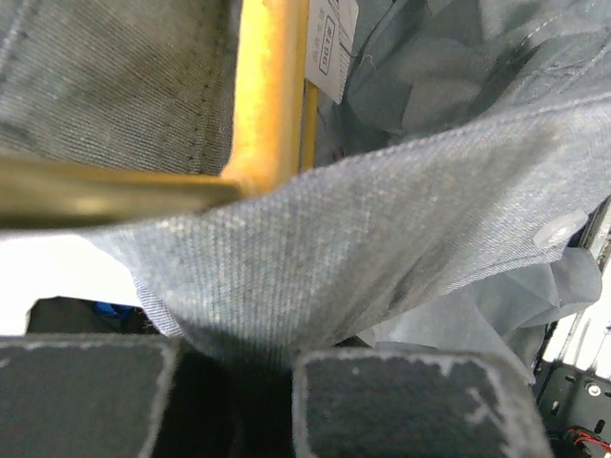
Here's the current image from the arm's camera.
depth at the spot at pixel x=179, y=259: 5 centimeters
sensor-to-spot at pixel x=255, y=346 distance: 6 centimeters
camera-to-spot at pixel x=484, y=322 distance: 38 centimeters
